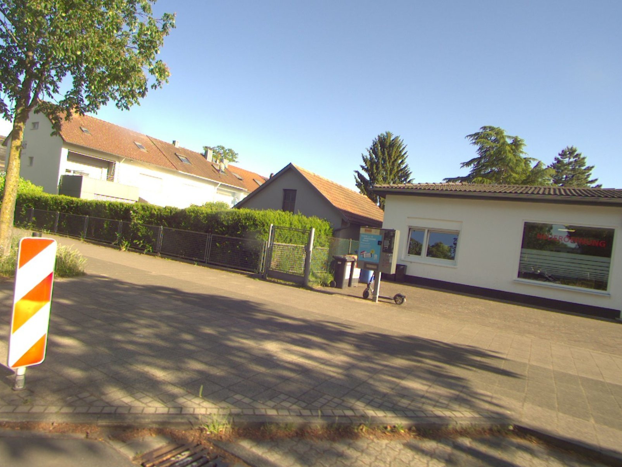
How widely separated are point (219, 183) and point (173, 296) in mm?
32812

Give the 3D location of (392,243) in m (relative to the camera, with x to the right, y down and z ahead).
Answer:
(1.96, 0.22, 9.30)

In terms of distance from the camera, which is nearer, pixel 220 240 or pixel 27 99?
pixel 27 99

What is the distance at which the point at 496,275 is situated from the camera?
12786mm

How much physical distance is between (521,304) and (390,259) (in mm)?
5622

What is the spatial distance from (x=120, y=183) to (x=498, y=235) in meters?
28.4

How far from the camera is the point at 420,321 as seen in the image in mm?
7943

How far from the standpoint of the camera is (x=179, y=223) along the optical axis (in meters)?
13.9

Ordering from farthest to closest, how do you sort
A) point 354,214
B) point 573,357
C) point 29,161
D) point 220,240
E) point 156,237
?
point 29,161
point 354,214
point 156,237
point 220,240
point 573,357

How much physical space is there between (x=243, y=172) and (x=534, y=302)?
1692 inches

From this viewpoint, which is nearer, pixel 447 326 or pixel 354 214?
pixel 447 326

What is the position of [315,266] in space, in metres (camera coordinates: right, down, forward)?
(0.18, 1.21, 14.62)

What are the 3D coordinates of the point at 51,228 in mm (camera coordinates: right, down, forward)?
(-12497, -227, 18090)

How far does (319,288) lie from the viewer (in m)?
11.0

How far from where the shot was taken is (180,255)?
44.7 ft

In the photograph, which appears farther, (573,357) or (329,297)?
(329,297)

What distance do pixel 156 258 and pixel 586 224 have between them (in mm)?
13953

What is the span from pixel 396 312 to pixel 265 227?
4.93m

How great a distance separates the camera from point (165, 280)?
927cm

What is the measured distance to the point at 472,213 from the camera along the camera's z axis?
1330 centimetres

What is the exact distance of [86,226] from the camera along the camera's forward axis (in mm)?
16491

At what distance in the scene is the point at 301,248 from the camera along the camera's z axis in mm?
13418

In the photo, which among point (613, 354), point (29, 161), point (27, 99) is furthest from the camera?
point (29, 161)
